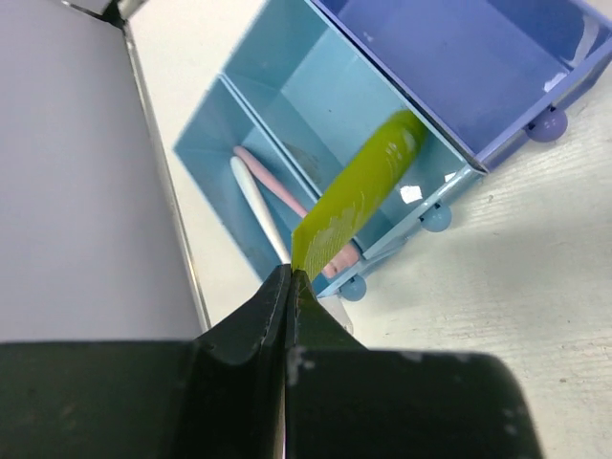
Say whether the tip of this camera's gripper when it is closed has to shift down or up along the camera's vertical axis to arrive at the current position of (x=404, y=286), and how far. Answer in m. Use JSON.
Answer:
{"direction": "down", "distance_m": 0.022}

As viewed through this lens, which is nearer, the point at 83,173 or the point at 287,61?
the point at 287,61

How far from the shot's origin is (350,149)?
288mm

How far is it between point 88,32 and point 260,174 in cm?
33.1

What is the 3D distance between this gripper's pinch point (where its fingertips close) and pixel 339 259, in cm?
6.4

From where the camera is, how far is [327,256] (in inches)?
6.18

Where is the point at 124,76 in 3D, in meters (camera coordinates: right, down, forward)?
(-0.227, -0.198, 0.471)

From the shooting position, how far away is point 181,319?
1.439 feet

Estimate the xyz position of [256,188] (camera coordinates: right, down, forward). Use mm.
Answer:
(-37, -35, 296)

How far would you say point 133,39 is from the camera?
0.420 m

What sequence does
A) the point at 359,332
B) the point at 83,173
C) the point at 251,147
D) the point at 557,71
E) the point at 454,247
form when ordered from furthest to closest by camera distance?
the point at 83,173
the point at 251,147
the point at 359,332
the point at 454,247
the point at 557,71

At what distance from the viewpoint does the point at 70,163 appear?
0.382m

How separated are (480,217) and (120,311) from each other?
1.134 ft

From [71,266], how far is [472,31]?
38.5 centimetres

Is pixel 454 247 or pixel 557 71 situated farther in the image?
pixel 454 247

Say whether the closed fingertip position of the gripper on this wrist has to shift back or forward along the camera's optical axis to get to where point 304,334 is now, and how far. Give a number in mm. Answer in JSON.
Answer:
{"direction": "back", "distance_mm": 67}

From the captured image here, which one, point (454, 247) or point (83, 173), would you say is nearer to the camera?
point (454, 247)

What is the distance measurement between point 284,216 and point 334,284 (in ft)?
0.297

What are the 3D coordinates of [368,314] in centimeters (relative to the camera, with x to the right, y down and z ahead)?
(5.1, 6.4, 29.8)

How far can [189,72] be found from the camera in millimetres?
375

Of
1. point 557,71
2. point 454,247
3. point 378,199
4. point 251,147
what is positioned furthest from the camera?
point 251,147

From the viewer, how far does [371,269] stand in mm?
291

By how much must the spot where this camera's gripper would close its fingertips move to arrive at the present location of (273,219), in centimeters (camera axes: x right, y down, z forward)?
(-1.8, -2.8, 12.9)

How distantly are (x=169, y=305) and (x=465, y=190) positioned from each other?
0.338 meters

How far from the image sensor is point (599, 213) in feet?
0.710

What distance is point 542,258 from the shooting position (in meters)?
0.233

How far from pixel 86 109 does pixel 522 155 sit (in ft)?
1.409
